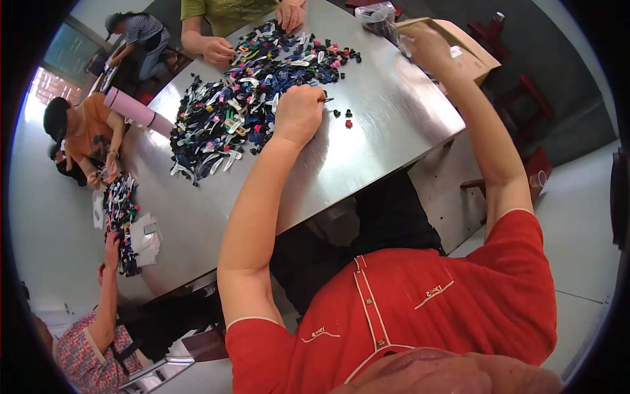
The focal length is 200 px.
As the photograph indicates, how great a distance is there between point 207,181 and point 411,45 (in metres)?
0.509

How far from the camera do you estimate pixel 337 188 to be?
358mm

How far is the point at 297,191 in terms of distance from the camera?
37.1cm

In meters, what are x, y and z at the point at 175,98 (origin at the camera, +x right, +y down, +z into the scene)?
(-0.477, -0.332, 0.478)

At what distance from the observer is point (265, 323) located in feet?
0.725

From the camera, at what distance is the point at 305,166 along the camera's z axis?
0.376 meters

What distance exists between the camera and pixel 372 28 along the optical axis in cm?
38.3

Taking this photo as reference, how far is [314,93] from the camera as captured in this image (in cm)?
29.9

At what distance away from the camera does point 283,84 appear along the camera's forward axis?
38.2 centimetres

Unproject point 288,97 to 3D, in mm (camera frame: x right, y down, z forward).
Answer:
(-50, -166, 297)

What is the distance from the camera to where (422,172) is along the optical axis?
3.735 feet

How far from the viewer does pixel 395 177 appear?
1.594 ft

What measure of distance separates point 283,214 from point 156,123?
0.597 meters

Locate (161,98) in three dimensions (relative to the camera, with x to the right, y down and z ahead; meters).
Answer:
(-0.597, -0.380, 0.514)
